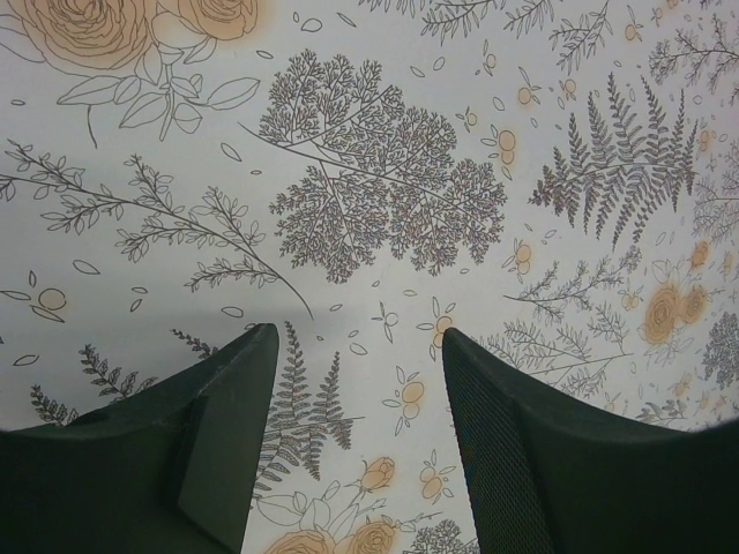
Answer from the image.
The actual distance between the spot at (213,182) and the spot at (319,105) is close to 5.1 cm.
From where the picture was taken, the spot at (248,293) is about 17.6 cm away.
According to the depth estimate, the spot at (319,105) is 17.5 cm from the camera.
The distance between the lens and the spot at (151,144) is 15.0 cm.
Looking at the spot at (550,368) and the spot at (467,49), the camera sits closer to the spot at (467,49).
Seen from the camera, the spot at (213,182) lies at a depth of 16.2 cm.
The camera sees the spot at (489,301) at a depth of 23.7 cm.
